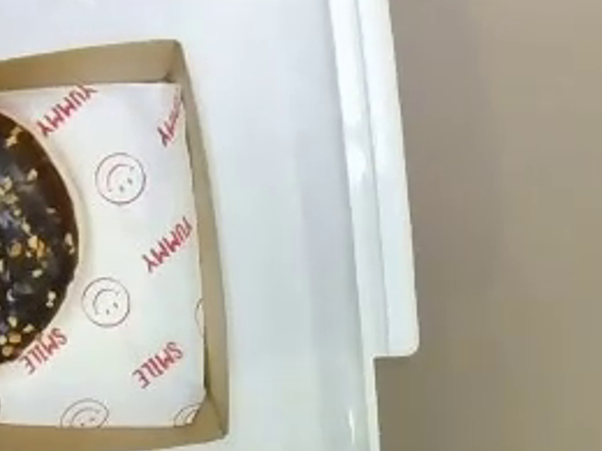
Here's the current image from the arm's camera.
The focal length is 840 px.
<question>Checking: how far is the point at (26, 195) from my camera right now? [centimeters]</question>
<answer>25.9 cm.</answer>
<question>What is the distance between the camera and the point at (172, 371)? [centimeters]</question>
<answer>29.4 cm.</answer>
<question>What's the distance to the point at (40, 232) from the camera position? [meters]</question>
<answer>0.258 m.</answer>
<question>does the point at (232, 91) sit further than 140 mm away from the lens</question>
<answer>Yes.</answer>
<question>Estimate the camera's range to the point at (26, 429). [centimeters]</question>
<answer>28.8 cm.</answer>
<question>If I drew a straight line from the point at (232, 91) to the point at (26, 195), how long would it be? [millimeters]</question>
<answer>77 mm.</answer>
